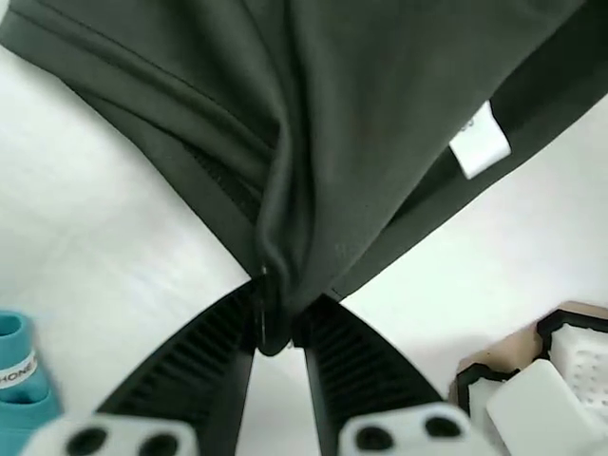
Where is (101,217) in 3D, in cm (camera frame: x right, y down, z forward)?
(-8.0, -0.2, 17.9)

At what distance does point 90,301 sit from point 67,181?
0.059 m

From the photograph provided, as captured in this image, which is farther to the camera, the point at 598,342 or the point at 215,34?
the point at 598,342

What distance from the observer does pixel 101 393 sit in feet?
0.756

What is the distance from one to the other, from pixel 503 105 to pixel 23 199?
0.189 m

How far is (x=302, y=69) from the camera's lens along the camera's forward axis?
14.5cm

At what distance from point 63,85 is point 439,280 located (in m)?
0.181

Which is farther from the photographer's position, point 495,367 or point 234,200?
point 495,367

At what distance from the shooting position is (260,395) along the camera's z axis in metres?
0.243

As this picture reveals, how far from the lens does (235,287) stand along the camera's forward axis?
20.3 cm

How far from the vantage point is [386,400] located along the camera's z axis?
8.3 centimetres

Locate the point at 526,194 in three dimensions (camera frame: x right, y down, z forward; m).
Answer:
(0.103, -0.013, 0.192)

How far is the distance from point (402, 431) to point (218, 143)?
11.6 cm

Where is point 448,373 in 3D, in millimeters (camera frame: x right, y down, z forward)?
(89, 87, 250)

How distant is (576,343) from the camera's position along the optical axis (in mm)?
224

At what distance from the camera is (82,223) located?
179mm

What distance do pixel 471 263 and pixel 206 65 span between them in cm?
15.0

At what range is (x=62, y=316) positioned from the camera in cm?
20.1

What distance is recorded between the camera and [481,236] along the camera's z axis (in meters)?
0.201

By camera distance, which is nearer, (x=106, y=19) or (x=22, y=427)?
(x=106, y=19)

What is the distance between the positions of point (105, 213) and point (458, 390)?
0.216 m
